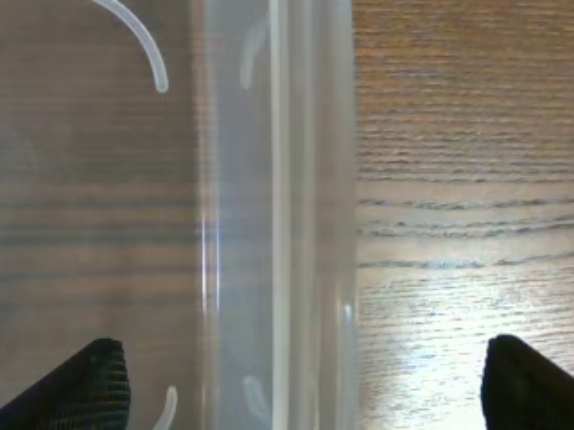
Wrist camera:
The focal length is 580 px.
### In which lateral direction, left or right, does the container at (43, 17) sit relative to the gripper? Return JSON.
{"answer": "left"}

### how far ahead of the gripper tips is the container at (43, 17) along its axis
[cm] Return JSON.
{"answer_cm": 8.0}

